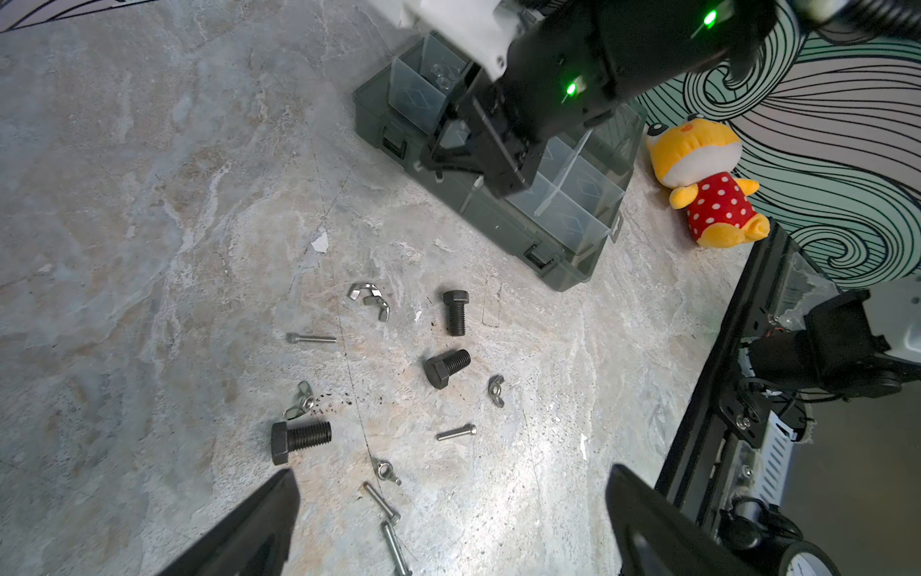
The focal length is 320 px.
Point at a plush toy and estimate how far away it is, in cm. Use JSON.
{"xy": [695, 150], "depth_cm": 44.3}
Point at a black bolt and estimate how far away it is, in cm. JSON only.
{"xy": [289, 438], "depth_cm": 23.5}
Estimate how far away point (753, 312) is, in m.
0.46
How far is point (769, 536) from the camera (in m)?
0.32
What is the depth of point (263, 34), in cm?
37.0
